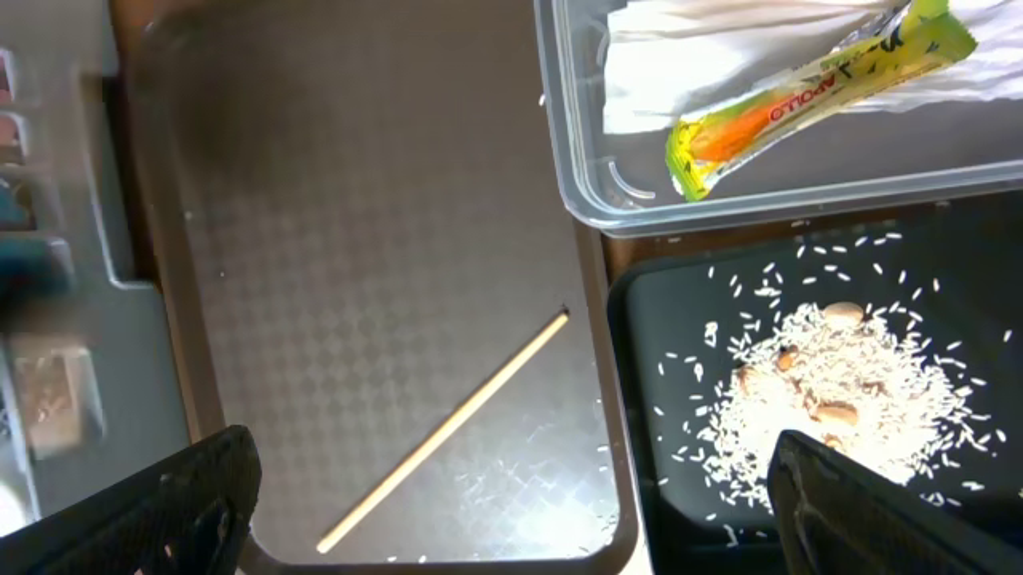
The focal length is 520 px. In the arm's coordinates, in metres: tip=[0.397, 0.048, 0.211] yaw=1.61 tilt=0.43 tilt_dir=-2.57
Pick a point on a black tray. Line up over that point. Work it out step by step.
Black tray: at (640, 320)
Going straight down, the gripper lands at: (591, 325)
Error right in the image ≈ 0.027 m
Error up in the image ≈ 0.004 m
Image right, in the arm's axes = (cos(yaw), sin(yaw)) = (cos(1.61), sin(1.61)) = (-0.039, 0.999)
Image up, in the arm's axes = (-sin(yaw), cos(yaw)) = (-0.999, -0.039)
Move = error right · image right + error up · image up = 0.027 · (-0.039, 0.999) + 0.004 · (-0.999, -0.039) = (-0.005, 0.027) m
Target = tip + move = (0.397, 0.048) + (-0.005, 0.027) = (0.392, 0.075) m
Length of the move = √((-0.005)² + 0.027²) = 0.027 m
Lined up already (within 0.02 m)? 0.027 ≥ 0.02, so no
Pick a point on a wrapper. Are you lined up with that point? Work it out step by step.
Wrapper: at (817, 88)
Going straight down, the gripper lands at: (591, 325)
Error right in the image ≈ 0.106 m
Error up in the image ≈ 0.120 m
Image right, in the arm's axes = (cos(yaw), sin(yaw)) = (cos(1.61), sin(1.61)) = (-0.039, 0.999)
Image up, in the arm's axes = (-sin(yaw), cos(yaw)) = (-0.999, -0.039)
Move = error right · image right + error up · image up = 0.106 · (-0.039, 0.999) + 0.120 · (-0.999, -0.039) = (-0.124, 0.101) m
Target = tip + move = (0.397, 0.048) + (-0.124, 0.101) = (0.273, 0.149) m
Length of the move = √((-0.124)² + 0.101²) = 0.160 m
Lined up (within 0.02 m)? 0.160 ≥ 0.02, so no
